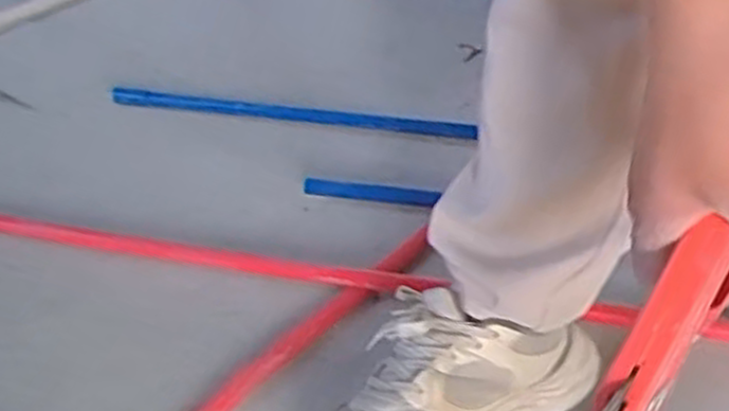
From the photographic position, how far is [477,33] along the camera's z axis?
158.8 centimetres

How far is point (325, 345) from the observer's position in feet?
2.578

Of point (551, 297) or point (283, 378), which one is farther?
point (283, 378)

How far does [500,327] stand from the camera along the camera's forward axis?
25.75 inches

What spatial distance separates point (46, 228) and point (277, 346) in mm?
364

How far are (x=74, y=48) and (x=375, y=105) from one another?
531mm

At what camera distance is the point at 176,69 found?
4.894 feet

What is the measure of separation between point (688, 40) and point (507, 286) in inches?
12.63

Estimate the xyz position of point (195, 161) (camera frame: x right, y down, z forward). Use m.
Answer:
(-0.257, -0.066, 1.280)

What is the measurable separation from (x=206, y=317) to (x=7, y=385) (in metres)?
0.194

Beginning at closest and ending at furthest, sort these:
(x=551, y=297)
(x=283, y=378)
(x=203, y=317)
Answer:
(x=551, y=297)
(x=283, y=378)
(x=203, y=317)

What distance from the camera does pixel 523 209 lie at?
1.923 ft

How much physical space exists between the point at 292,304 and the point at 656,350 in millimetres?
535

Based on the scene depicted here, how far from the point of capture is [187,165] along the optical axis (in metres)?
1.275

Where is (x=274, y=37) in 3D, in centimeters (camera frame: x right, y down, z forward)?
(-16.9, -31.4, 160.3)

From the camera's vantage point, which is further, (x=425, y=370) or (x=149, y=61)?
(x=149, y=61)

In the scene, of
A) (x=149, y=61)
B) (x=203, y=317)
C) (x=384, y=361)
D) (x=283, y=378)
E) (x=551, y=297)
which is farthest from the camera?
(x=149, y=61)

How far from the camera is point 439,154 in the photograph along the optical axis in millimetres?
1092

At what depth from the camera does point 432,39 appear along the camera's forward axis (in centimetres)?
158.3

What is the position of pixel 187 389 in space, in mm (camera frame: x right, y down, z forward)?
(-165, 171, 773)

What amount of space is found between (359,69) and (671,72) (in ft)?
4.238

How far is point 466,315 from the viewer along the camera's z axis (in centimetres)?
65.5

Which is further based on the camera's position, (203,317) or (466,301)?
(203,317)
